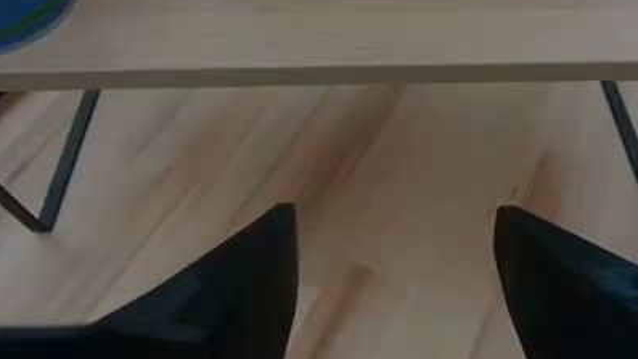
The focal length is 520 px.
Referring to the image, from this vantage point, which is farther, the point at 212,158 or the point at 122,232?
the point at 212,158

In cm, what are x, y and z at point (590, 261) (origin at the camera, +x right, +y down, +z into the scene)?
(4.1, 1.2, 7.7)

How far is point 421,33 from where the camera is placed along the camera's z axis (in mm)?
218

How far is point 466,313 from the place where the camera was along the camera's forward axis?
30.4 cm

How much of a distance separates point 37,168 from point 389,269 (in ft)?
0.835

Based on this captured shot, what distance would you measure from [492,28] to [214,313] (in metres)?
0.195

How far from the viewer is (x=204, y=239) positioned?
1.116 feet

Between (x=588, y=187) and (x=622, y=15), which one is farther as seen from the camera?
(x=588, y=187)

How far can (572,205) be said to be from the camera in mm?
333

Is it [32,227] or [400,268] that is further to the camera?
[32,227]

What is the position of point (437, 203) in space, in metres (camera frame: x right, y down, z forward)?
(0.079, 0.016, 0.341)

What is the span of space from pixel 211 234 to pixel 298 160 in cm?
7.6

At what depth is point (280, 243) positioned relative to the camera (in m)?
0.087

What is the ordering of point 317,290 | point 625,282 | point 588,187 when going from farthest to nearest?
point 588,187 > point 317,290 > point 625,282

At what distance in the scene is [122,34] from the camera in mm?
230

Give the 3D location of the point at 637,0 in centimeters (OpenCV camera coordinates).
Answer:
(14.5, -8.1, 22.1)

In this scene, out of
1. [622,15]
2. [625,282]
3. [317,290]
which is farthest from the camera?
[317,290]

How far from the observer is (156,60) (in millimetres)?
221

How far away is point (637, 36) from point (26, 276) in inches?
14.22

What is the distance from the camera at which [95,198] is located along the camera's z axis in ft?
1.188

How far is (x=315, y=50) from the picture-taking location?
217mm

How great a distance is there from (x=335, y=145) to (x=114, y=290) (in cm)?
16.7

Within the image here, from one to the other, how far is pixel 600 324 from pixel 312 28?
183mm
